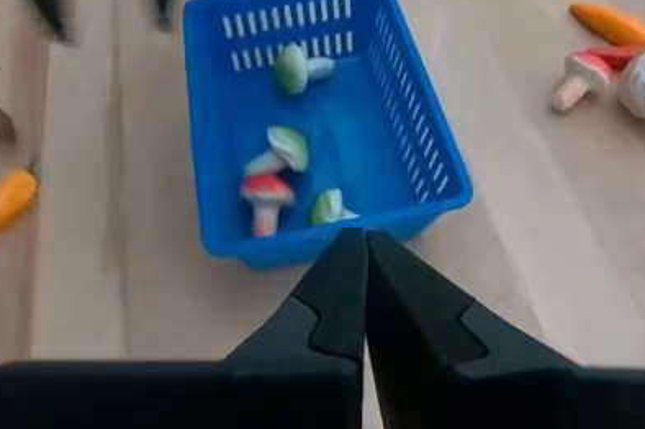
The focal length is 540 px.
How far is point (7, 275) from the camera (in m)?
0.270
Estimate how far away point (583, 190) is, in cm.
28.2
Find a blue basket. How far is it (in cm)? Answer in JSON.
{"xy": [365, 113], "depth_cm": 31.1}
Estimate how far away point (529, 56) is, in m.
0.334
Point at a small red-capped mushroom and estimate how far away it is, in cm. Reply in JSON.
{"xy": [586, 71], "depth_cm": 29.8}
